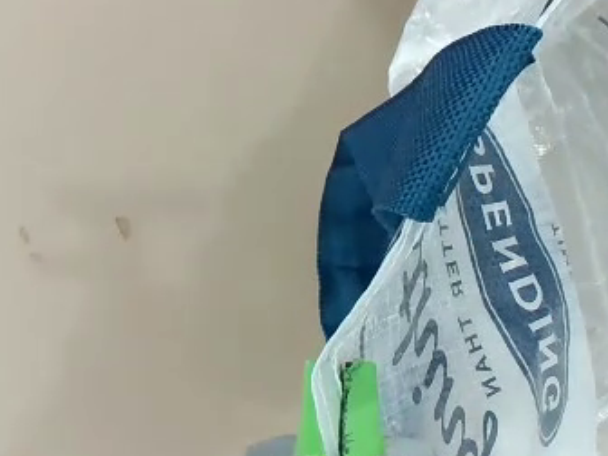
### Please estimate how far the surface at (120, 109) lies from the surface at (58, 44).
5.8 cm

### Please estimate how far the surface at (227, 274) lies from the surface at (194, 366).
5.6 cm

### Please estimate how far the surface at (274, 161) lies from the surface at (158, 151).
6.7 cm

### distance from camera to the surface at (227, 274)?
36.9 cm

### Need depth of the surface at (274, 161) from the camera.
37.5 cm

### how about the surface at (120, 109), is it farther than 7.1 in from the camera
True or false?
True

